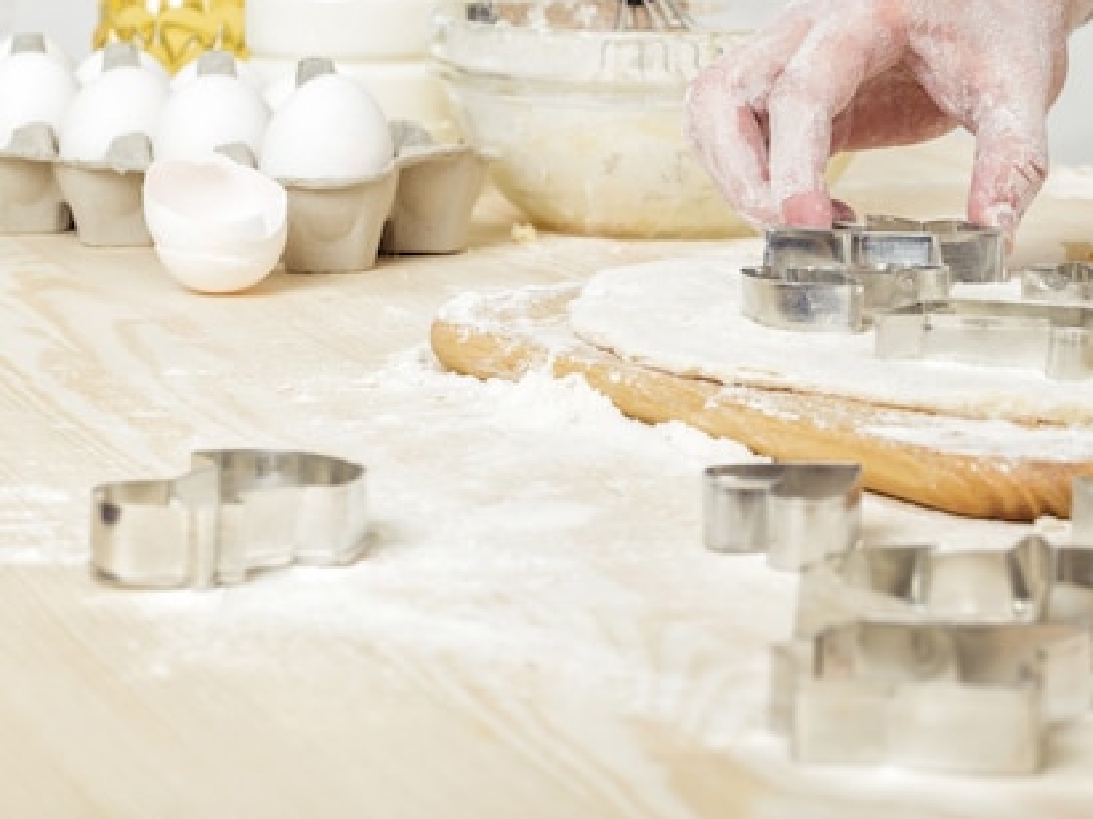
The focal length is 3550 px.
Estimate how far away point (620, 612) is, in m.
1.042
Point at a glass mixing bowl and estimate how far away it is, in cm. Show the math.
Location: (591, 105)
Opposite edges: (429, 43), (745, 224)
Size in the image = sqrt((745 - 429)^2 + (224 - 43)^2) = 364 px
Actual size ≈ 15.8 cm
Depth = focal length * actual size / size in the image = 3550 * 15.8 / 364 = 154.1 cm
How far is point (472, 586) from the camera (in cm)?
105.9
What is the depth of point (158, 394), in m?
1.257
